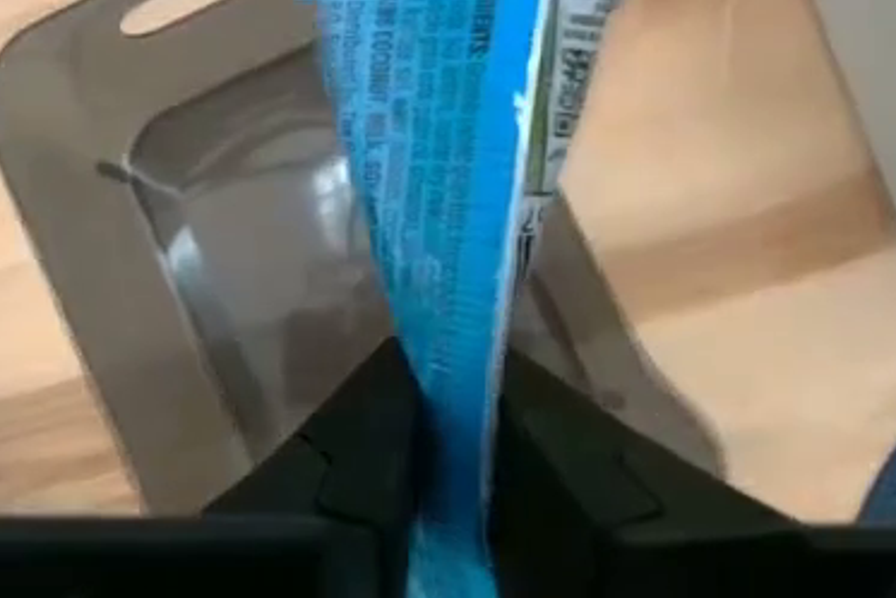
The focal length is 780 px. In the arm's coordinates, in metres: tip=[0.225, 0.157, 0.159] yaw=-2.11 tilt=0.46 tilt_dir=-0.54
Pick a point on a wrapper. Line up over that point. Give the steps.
Wrapper: at (448, 375)
Spot straight below the gripper: (406, 343)
Gap right in the image: about -0.002 m
Gap up in the image: about 0.001 m
Image right, in the arm's axes = (cos(yaw), sin(yaw)) = (cos(-2.11), sin(-2.11)) = (-0.513, -0.858)
Image up, in the arm's axes = (-sin(yaw), cos(yaw)) = (0.858, -0.513)
Move = gap right * image right + gap up * image up = -0.002 * (-0.513, -0.858) + 0.001 * (0.858, -0.513) = (0.002, 0.001) m
New position = tip + move = (0.225, 0.157) + (0.002, 0.001) = (0.227, 0.158) m
Distance to move = sqrt(0.002^2 + 0.001^2) = 0.002 m
Already lined up (within 0.02 m)? 0.002 < 0.02, so yes
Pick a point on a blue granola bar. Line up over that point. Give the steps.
Blue granola bar: at (464, 138)
Spot straight below the gripper: (406, 343)
Gap right in the image: about -0.001 m
Gap up in the image: about 0.026 m
Image right, in the arm's axes = (cos(yaw), sin(yaw)) = (cos(-2.11), sin(-2.11)) = (-0.513, -0.858)
Image up, in the arm's axes = (-sin(yaw), cos(yaw)) = (0.858, -0.513)
Move = gap right * image right + gap up * image up = -0.001 * (-0.513, -0.858) + 0.026 * (0.858, -0.513) = (0.023, -0.012) m
New position = tip + move = (0.225, 0.157) + (0.023, -0.012) = (0.248, 0.145) m
Distance to move = sqrt(0.023^2 + (-0.012)^2) = 0.026 m
Already lined up (within 0.02 m)? 0.026 >= 0.02, so no
